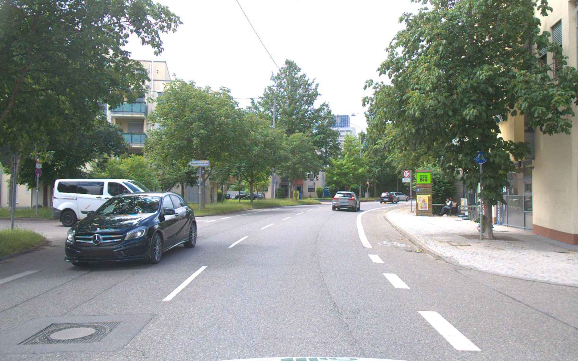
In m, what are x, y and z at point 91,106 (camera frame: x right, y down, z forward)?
(-6.77, -2.25, 16.22)

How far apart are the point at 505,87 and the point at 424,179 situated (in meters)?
15.6

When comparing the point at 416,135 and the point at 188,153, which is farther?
the point at 188,153

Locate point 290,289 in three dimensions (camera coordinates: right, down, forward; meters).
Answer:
(-0.04, 1.69, 7.72)

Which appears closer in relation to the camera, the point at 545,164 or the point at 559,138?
the point at 559,138

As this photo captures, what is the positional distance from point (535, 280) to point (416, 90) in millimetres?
9081

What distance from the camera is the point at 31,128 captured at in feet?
47.3

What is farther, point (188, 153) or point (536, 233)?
point (188, 153)

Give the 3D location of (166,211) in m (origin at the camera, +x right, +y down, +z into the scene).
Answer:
(-2.89, 0.74, 11.04)

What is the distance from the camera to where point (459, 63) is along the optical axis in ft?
54.5

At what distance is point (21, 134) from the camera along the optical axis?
13160 millimetres

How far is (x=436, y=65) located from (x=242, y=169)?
2774 centimetres

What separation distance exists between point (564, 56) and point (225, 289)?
1322 cm

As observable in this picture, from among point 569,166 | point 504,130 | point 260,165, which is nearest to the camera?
point 569,166

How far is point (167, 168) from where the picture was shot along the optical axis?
141 feet

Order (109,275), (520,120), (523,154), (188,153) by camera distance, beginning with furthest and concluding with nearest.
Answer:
(188,153) → (520,120) → (523,154) → (109,275)

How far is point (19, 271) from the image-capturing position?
9980 mm

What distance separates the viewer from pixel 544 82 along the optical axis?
15.2 m

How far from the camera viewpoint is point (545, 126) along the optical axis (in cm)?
1494

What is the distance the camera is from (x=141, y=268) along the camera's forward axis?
31.5 ft

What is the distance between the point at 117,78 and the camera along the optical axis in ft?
44.8

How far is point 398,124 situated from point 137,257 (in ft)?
35.9

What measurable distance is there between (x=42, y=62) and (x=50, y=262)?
17.0ft
